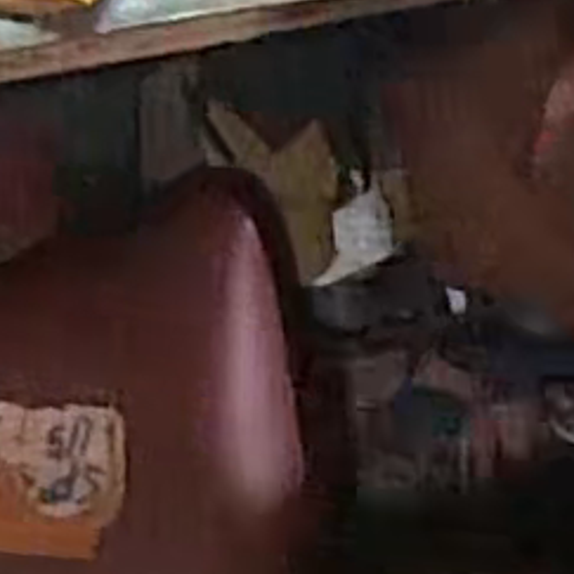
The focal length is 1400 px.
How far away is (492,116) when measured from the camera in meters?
1.00

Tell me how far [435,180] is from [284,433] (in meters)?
0.34

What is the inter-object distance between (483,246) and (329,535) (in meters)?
0.38

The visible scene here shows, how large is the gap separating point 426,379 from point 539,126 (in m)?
0.41

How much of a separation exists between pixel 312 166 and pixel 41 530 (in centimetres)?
41.0

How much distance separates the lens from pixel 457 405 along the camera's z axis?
1356 mm

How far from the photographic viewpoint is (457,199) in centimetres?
102.8

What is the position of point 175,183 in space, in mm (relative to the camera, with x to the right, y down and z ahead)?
(-78, -73, 977)

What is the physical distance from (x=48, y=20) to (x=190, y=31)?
48 mm

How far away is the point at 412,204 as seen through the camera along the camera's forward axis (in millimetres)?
1025

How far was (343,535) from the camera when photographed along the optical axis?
131.2cm

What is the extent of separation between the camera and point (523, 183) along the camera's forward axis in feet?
3.37

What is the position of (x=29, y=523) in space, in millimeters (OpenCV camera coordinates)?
(-120, 110, 658)

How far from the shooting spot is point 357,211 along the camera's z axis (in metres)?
1.02

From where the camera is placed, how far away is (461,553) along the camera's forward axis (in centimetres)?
132.8

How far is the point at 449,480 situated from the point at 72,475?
28.78 inches

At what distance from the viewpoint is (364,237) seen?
3.368ft

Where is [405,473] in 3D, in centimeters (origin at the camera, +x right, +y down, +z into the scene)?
(10.9, 17.3, 134.1)
